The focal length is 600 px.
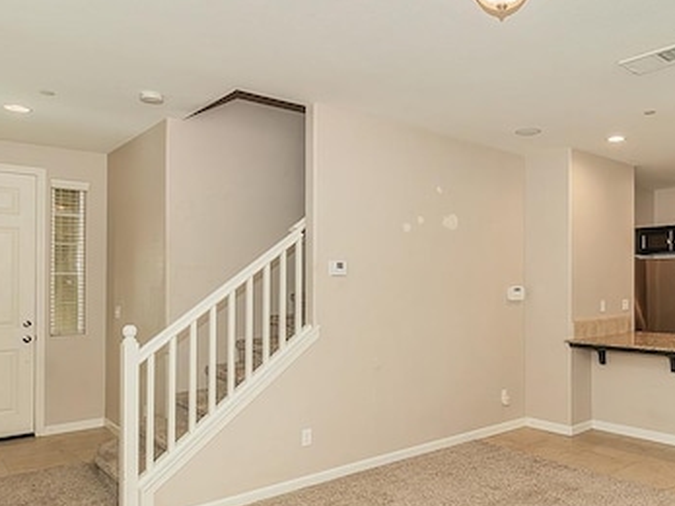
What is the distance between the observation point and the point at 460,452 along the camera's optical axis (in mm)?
4890

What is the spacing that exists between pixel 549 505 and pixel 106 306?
4.67m

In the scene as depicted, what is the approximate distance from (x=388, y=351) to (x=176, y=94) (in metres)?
2.40

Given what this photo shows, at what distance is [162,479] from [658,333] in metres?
5.19

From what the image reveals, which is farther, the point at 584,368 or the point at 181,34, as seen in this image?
the point at 584,368

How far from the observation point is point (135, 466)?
3.64 metres

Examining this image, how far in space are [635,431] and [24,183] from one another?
6.11 metres

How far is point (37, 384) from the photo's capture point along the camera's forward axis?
6.08 metres

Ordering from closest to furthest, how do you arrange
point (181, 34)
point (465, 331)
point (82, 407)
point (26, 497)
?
point (181, 34)
point (26, 497)
point (465, 331)
point (82, 407)

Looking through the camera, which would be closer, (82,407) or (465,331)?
(465,331)

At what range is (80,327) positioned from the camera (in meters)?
6.30

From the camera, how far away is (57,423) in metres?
6.15

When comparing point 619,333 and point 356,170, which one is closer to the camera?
point 356,170

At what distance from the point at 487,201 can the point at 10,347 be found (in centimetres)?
458

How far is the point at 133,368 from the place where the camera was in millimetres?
3653

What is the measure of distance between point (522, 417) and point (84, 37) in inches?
186

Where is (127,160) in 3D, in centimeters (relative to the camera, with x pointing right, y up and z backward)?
(-187, 82, -598)

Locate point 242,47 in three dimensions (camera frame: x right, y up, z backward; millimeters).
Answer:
(-490, 1114, -3509)

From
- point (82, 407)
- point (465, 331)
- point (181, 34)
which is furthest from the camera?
point (82, 407)

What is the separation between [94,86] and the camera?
433cm

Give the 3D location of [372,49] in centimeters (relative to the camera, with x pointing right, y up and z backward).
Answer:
(21, 111, -340)

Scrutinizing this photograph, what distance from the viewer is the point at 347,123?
464 centimetres

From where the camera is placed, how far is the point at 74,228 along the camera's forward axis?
635 centimetres
